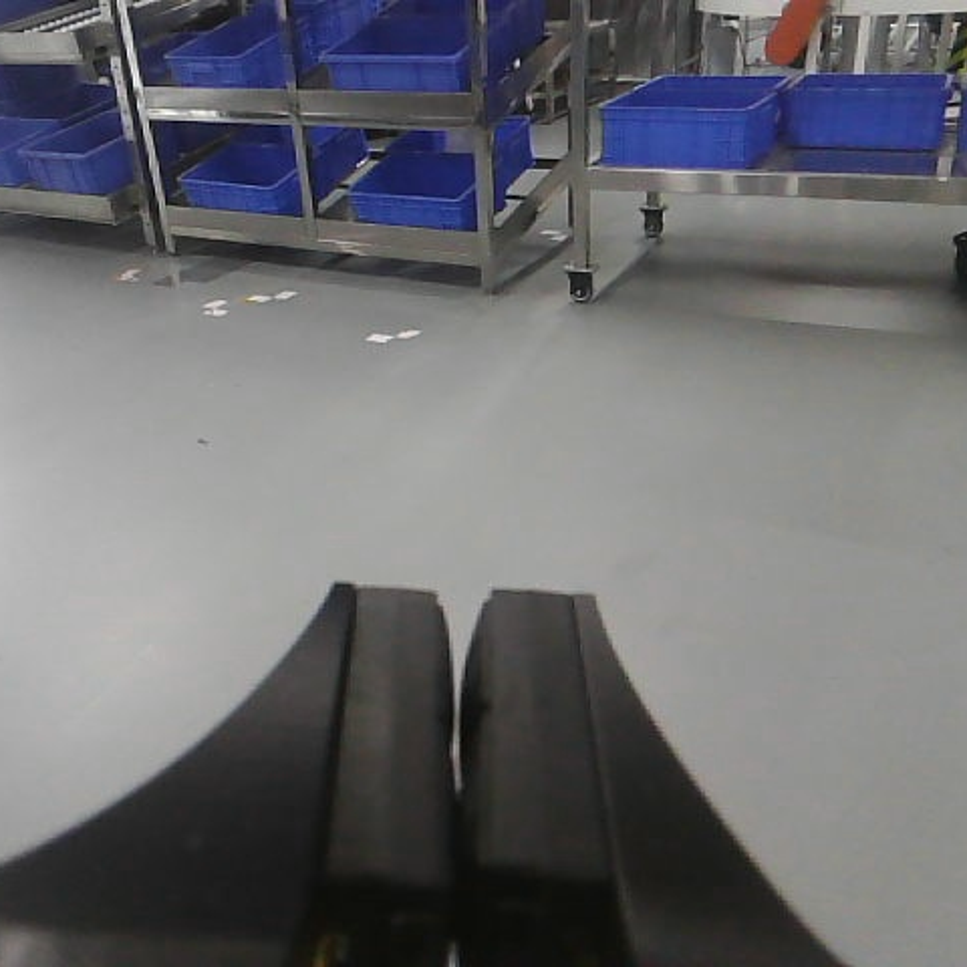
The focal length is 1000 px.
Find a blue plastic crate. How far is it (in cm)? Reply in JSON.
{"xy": [677, 121], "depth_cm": 259.4}
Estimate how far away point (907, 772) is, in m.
1.25
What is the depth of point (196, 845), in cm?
7.3
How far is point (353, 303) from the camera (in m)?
2.92
